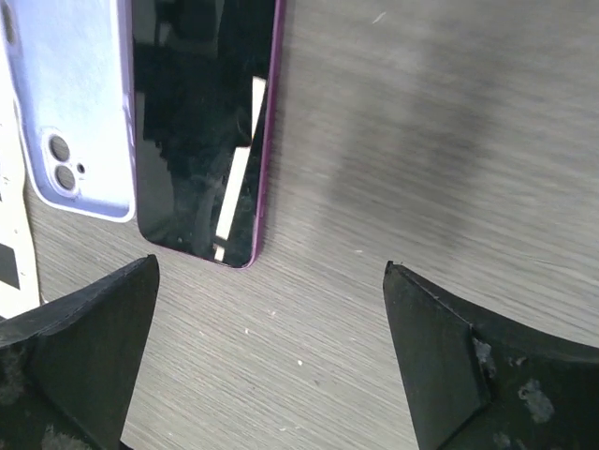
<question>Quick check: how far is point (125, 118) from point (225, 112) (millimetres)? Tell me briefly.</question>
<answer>Straight-line distance, point (125, 118) to point (225, 112): 62 mm.</answer>
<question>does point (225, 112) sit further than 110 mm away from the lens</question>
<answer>yep</answer>
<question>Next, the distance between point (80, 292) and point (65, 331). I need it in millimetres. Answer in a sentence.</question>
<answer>The direct distance between point (80, 292) and point (65, 331) works out to 27 mm.</answer>
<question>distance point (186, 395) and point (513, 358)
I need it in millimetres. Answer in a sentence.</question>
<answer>Measured in 3D, the distance from point (186, 395) to point (513, 358) is 247 mm.</answer>
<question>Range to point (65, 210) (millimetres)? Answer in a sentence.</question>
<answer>In camera coordinates, point (65, 210) has a depth of 230 mm.</answer>
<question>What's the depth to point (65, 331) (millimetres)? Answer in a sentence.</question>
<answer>Along the camera's viewing axis, point (65, 331) is 83 mm out.</answer>
